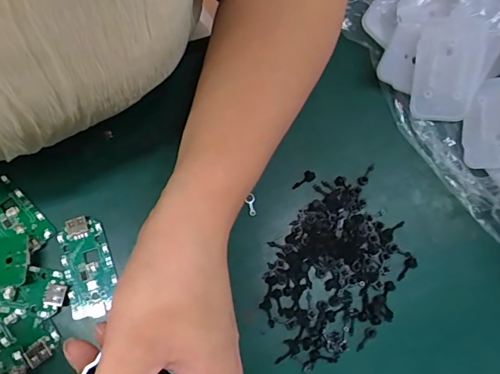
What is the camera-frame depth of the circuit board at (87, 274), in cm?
27.2
